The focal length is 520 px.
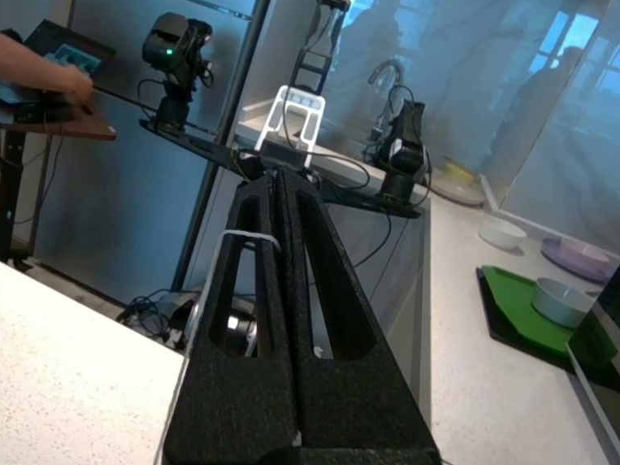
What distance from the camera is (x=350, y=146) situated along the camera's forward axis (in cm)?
198.4

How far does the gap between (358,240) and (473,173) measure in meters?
0.554

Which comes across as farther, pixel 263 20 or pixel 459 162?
pixel 459 162

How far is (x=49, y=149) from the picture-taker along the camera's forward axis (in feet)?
5.648

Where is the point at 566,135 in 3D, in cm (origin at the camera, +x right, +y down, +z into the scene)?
(66.1, -25.5, 146.3)

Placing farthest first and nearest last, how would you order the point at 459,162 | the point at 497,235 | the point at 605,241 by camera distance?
the point at 459,162 → the point at 605,241 → the point at 497,235

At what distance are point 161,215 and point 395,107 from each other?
0.932 meters

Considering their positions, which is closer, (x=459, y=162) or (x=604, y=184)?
(x=604, y=184)

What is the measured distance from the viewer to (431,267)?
43.35 inches

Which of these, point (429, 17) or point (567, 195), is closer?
point (567, 195)

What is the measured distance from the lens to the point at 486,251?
1289mm

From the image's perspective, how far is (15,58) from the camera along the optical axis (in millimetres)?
1042

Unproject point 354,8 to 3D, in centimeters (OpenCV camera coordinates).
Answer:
(15.7, -80.0, 188.8)

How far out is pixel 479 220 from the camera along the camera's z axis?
1.516 m

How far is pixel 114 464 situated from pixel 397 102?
173.9 cm

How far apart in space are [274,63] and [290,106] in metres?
0.328

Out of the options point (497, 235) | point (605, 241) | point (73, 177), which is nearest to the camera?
point (497, 235)

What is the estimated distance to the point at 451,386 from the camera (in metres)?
0.741

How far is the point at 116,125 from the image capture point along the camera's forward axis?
64.65 inches

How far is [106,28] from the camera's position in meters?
1.587

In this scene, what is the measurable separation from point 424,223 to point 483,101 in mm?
705

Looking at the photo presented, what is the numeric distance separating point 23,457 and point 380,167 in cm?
141.1

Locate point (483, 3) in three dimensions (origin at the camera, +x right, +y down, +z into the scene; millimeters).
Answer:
(578, -773, 1838)
